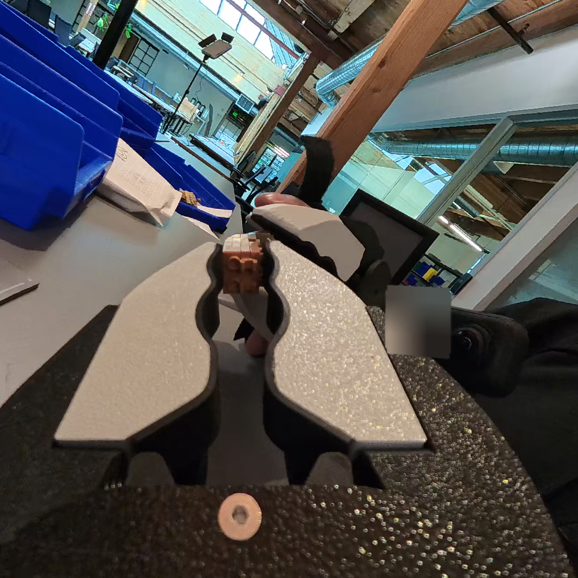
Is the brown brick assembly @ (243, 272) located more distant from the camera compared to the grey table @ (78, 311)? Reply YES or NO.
NO
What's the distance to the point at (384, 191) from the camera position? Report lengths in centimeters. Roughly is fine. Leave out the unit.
480
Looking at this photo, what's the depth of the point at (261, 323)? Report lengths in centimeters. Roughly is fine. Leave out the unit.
17
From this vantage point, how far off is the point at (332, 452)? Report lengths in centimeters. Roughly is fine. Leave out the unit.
7
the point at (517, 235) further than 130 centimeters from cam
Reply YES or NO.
YES
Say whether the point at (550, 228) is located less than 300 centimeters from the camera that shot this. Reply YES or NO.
YES
